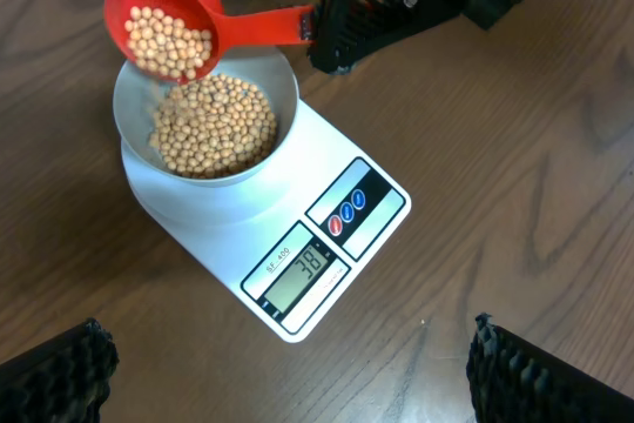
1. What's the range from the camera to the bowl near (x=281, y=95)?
Along the camera's viewing axis, the bowl near (x=281, y=95) is 280mm out.
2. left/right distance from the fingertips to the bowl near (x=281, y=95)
The lateral shift required before the jaws line up with the bowl near (x=281, y=95) is 8mm to the left.
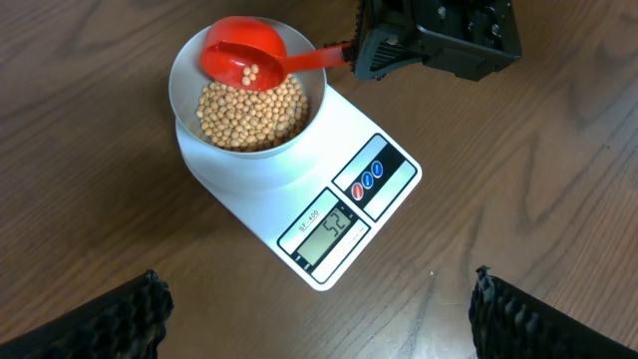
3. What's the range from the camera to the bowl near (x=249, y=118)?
Along the camera's viewing axis, the bowl near (x=249, y=118) is 275mm out.
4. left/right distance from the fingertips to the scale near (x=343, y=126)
The lateral shift required before the jaws line up with the scale near (x=343, y=126) is 21mm to the right.
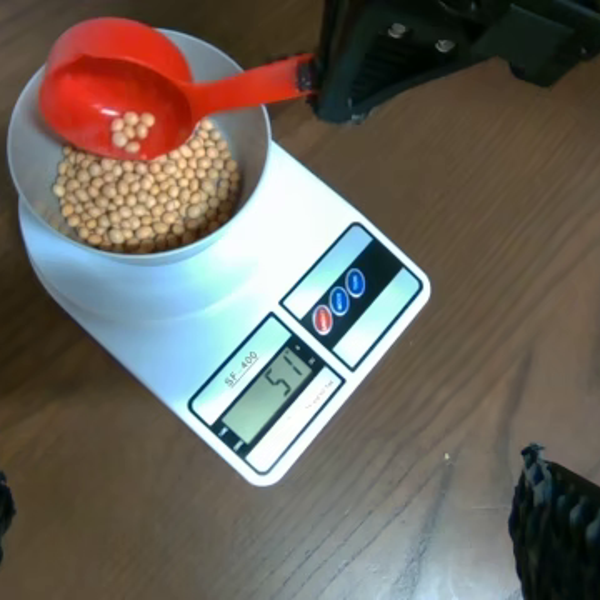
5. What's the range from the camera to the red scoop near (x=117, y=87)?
Along the camera's viewing axis, the red scoop near (x=117, y=87) is 246mm out.
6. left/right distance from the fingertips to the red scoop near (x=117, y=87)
The lateral shift required before the jaws line up with the red scoop near (x=117, y=87) is 66mm to the left.
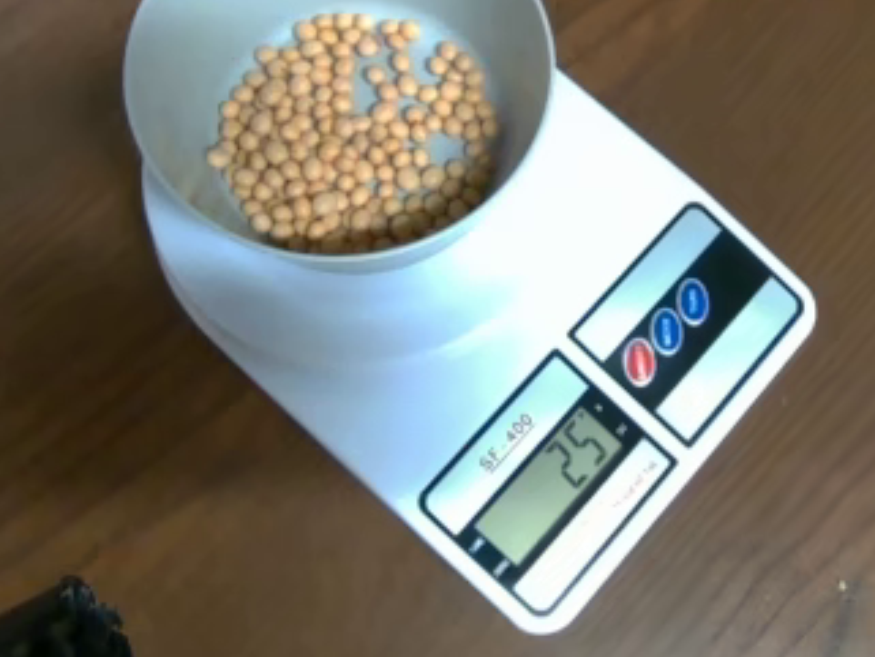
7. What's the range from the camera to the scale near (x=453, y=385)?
Along the camera's viewing axis, the scale near (x=453, y=385) is 287mm out.
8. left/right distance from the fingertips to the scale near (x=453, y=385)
The lateral shift required before the jaws line up with the scale near (x=453, y=385) is 28mm to the left.
